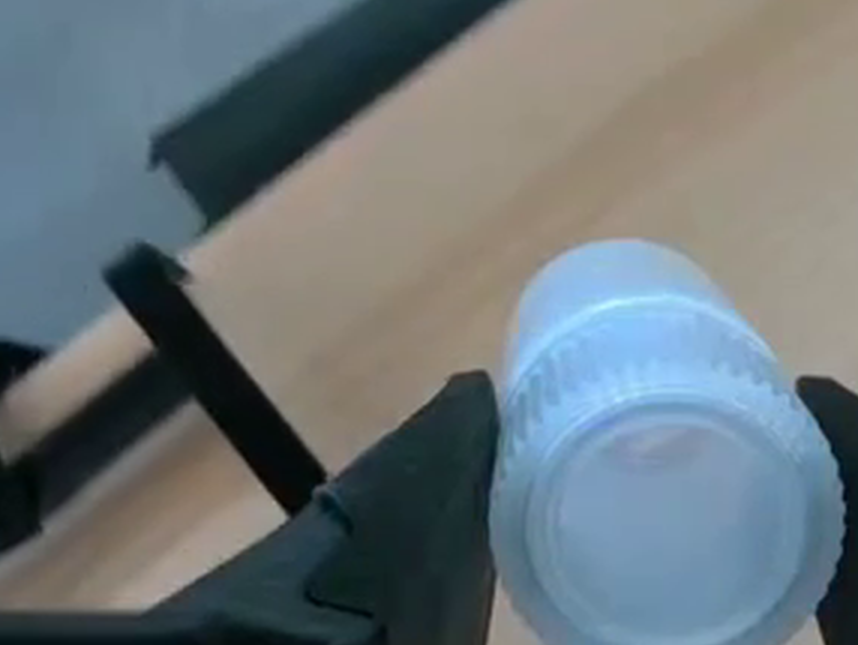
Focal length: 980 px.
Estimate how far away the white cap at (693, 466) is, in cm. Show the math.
Actual span ~ 3.0 cm
Edge pixels: (502, 450), (839, 479)
Span in pixels = sqrt((839 - 502)**2 + (479 - 450)**2) = 338 px
Depth = focal length * actual span / span in pixels = 980 * 3.0 / 338 = 8.7 cm
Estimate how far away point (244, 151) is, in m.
1.02
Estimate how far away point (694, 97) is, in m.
0.24
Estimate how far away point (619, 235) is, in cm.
23.4
